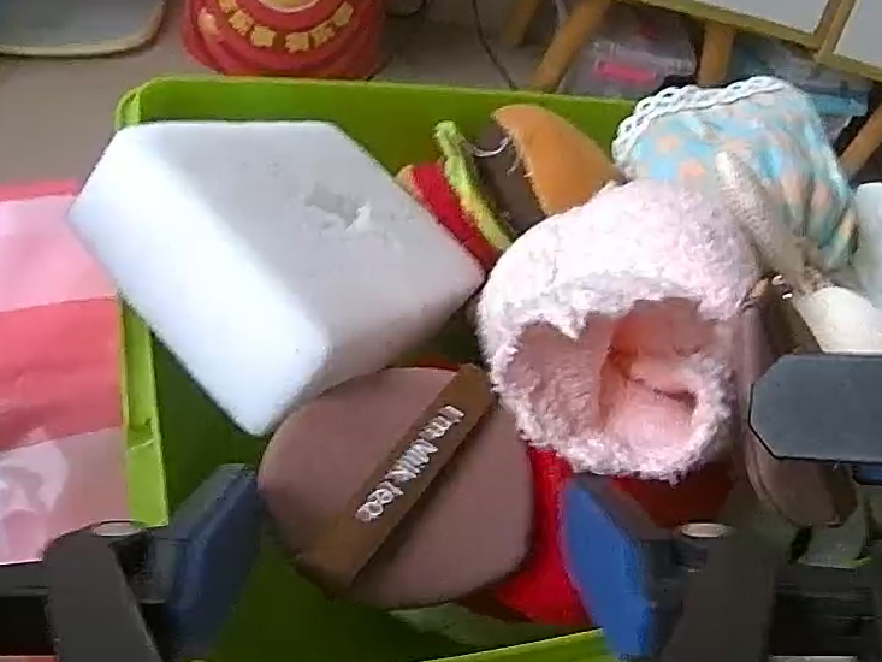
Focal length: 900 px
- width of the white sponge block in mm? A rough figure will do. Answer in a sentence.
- The estimated width of the white sponge block is 71 millimeters.
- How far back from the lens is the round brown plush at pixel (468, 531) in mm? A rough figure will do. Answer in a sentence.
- The distance between the lens and the round brown plush at pixel (468, 531) is 158 millimeters.
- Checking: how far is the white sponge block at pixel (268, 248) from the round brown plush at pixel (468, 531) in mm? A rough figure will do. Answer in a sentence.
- The 3D distance between the white sponge block at pixel (268, 248) and the round brown plush at pixel (468, 531) comes to 69 millimeters.
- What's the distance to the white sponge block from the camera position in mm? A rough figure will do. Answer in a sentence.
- The white sponge block is at a depth of 182 millimeters.
